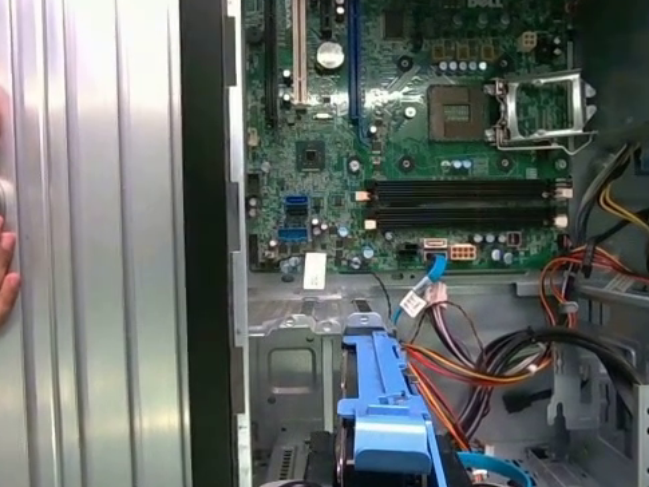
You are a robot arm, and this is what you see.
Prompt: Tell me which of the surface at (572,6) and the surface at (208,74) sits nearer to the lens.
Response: The surface at (208,74).

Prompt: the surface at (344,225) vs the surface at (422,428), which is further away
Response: The surface at (344,225).

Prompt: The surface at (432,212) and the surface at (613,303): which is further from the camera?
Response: The surface at (432,212).

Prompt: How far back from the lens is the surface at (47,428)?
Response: 16.5 inches.

